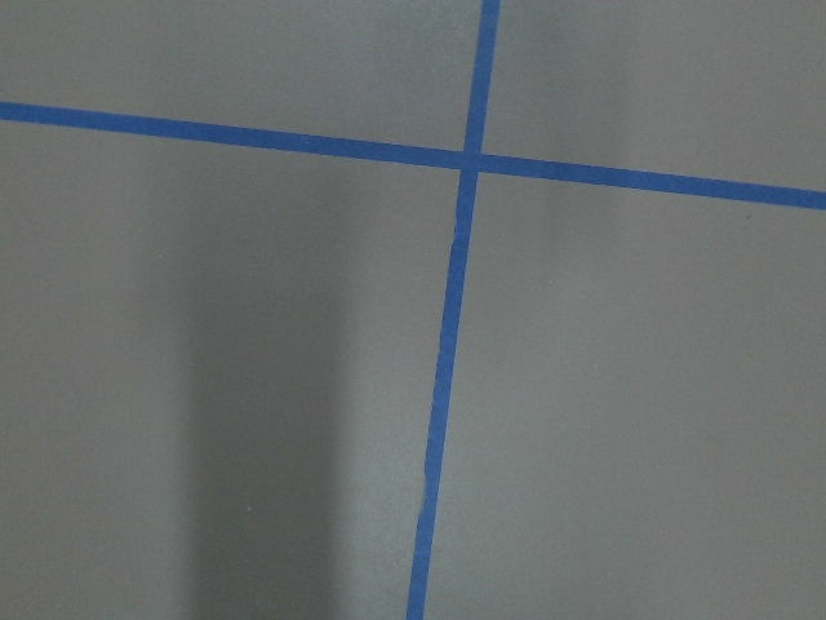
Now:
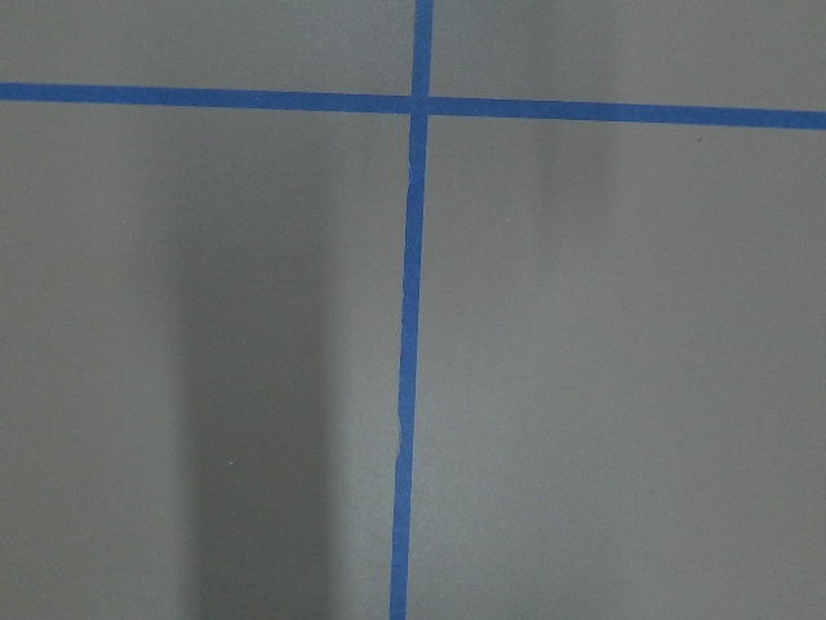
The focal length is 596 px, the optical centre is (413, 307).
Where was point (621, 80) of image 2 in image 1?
[674, 152]
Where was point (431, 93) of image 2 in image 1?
[484, 150]
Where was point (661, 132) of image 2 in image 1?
[710, 206]
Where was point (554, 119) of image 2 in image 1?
[604, 185]
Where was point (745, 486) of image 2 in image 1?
[770, 567]
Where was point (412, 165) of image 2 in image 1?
[458, 221]
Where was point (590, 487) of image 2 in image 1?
[614, 558]
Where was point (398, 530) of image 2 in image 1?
[415, 589]
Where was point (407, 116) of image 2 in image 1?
[457, 171]
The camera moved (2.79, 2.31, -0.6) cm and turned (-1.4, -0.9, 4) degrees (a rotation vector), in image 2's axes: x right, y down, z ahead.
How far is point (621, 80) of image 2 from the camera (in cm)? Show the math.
Match in image 1: (674, 152)
Lens distortion: small
With the camera's turn undone = (674, 152) rotated by (1.4, 0.9, -4) degrees = (675, 117)
Parallax in x = 675 - 621 = 54 px
Pixels from centre = 675 - 413 = 262 px
Depth = (focal length * move right - pixels from centre * move ahead) / parallax = (596 * 2.79 - 262 * (-0.6)) / 54 = (1662.84 - (-157.2)) / 54 = 1820.04 / 54 = 33.7 cm
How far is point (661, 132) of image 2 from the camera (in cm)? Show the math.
Match in image 1: (710, 206)
Lens distortion: small
With the camera's turn undone = (710, 206) rotated by (1.4, 0.9, -4) degrees = (715, 169)
Parallax in x = 715 - 661 = 54 px
Pixels from centre = 715 - 413 = 302 px
Depth = (focal length * move right - pixels from centre * move ahead) / parallax = (596 * 2.79 - 302 * (-0.6)) / 54 = (1662.84 - (-181.2)) / 54 = 1844.04 / 54 = 34.1 cm
